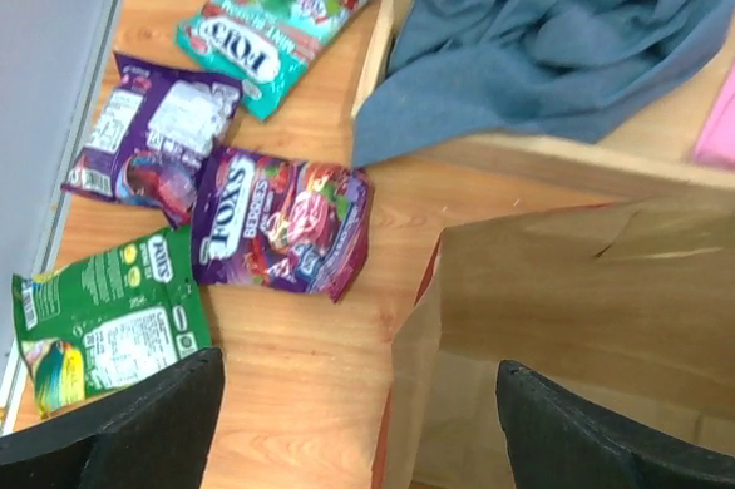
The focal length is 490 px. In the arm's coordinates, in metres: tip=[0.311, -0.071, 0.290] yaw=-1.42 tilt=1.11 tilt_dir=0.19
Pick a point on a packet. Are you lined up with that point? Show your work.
Packet: at (111, 319)
Where the gripper would land if lowered straight down: (384, 403)
Gap right in the image ~ -0.237 m
Gap up in the image ~ 0.064 m
Image right, in the arm's axes = (cos(yaw), sin(yaw)) = (cos(-1.42), sin(-1.42)) = (0.150, -0.989)
Image up, in the arm's axes = (-sin(yaw), cos(yaw)) = (0.989, 0.150)
Move = gap right * image right + gap up * image up = -0.237 * (0.150, -0.989) + 0.064 * (0.989, 0.150) = (0.028, 0.244) m
New position = tip + move = (0.311, -0.071) + (0.028, 0.244) = (0.339, 0.173) m
Length of the move = sqrt(0.028**2 + 0.244**2) = 0.246 m
Lined up (within 0.02 m)? 0.246 >= 0.02, so no
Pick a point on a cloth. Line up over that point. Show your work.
Cloth: at (557, 68)
Where the gripper would land if lowered straight down: (384, 403)
Gap right in the image ~ 0.140 m
Gap up in the image ~ 0.267 m
Image right, in the arm's axes = (cos(yaw), sin(yaw)) = (cos(-1.42), sin(-1.42)) = (0.150, -0.989)
Image up, in the arm's axes = (-sin(yaw), cos(yaw)) = (0.989, 0.150)
Move = gap right * image right + gap up * image up = 0.140 * (0.150, -0.989) + 0.267 * (0.989, 0.150) = (0.285, -0.098) m
New position = tip + move = (0.311, -0.071) + (0.285, -0.098) = (0.596, -0.169) m
Length of the move = sqrt(0.285**2 + (-0.098)**2) = 0.301 m
Lined up already (within 0.02 m)? 0.301 >= 0.02, so no
